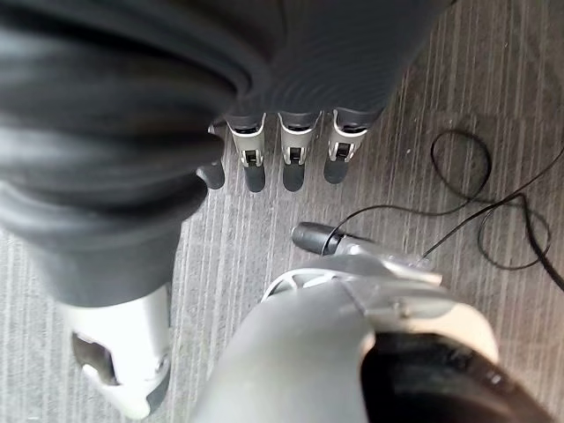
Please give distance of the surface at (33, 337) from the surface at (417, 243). About 86.8 cm.
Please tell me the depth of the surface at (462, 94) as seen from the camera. About 56.4 cm.
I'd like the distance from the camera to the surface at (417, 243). About 58.5 cm.
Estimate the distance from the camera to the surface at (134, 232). About 6.5 cm.
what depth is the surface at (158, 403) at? About 9.0 cm.
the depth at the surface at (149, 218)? About 6.6 cm.
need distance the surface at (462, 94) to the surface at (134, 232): About 70.8 cm.
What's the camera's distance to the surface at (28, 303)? About 62.2 cm.
